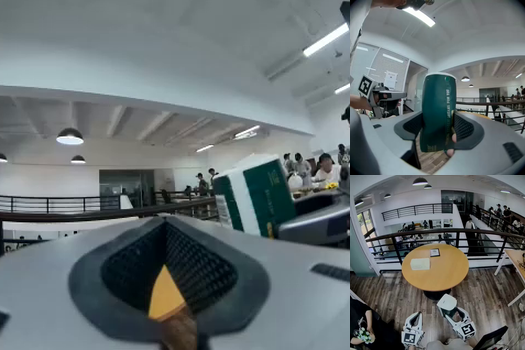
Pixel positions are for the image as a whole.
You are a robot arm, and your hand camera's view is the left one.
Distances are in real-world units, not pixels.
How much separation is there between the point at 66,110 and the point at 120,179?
313.4 cm

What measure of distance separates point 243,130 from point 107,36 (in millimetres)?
5084

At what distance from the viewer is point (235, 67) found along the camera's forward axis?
7.724 feet

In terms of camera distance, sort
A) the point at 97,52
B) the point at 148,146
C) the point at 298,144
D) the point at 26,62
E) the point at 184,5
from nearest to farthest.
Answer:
the point at 26,62 < the point at 97,52 < the point at 184,5 < the point at 298,144 < the point at 148,146

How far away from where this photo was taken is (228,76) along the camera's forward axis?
2.199 meters

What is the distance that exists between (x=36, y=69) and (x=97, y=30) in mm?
851

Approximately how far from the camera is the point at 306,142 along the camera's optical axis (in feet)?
14.851

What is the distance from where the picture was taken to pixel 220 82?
6.777 feet

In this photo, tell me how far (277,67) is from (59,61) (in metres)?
4.014

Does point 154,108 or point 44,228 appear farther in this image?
point 44,228

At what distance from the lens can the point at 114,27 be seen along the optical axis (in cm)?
137.3

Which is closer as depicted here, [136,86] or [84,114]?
[136,86]

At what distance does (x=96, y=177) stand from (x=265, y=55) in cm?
608.4

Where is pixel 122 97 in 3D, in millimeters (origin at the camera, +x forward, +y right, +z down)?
(1345, -477, -696)

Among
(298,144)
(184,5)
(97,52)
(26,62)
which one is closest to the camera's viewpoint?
(26,62)

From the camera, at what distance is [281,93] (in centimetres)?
312.7

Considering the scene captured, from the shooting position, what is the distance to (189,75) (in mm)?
1793

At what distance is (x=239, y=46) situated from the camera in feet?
7.770

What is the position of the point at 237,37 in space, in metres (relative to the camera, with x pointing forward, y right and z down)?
(2.179, 1.149, -2.307)

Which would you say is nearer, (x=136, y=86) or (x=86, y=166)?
(x=136, y=86)

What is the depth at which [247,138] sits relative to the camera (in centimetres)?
585.4

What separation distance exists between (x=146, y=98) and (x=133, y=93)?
138 millimetres

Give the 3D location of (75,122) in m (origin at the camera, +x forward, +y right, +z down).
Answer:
(4.170, -2.913, -1.430)
